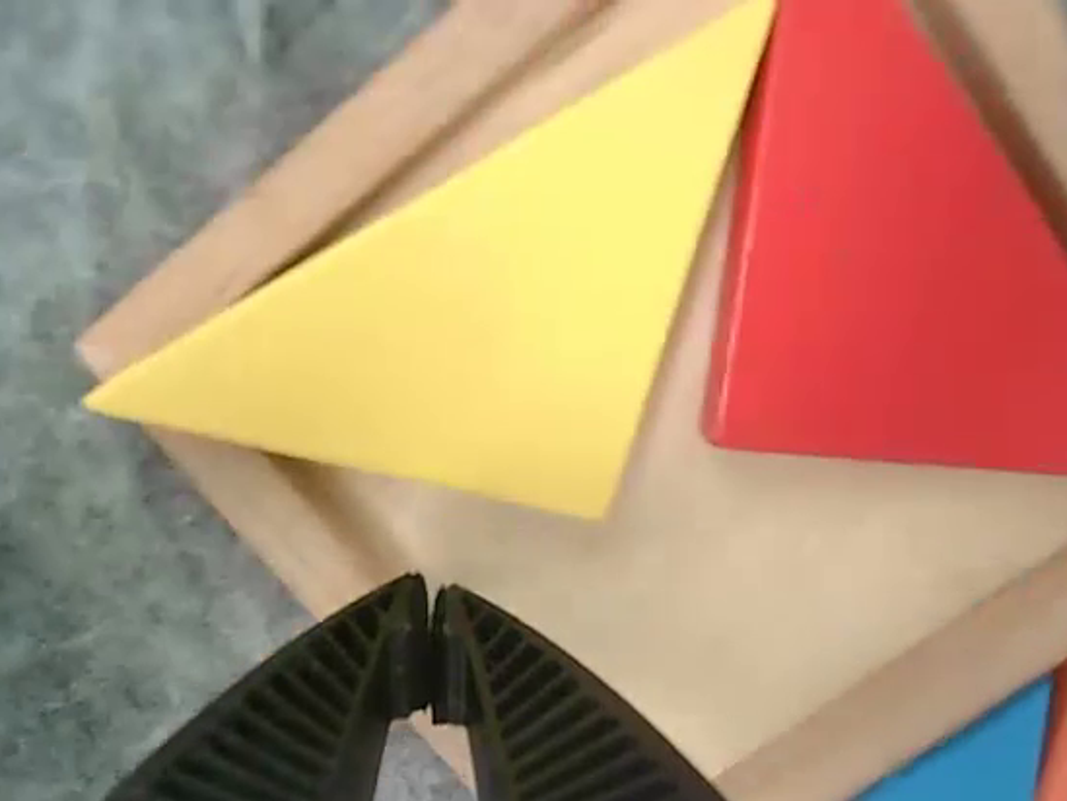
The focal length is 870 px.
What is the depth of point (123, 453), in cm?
13.2
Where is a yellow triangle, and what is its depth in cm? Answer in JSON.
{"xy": [461, 331], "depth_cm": 11.8}
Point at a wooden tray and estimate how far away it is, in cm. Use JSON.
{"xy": [255, 496], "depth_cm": 12.5}
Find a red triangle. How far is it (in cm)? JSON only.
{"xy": [887, 273], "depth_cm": 12.0}
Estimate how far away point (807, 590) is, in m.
0.137
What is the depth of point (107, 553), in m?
0.136
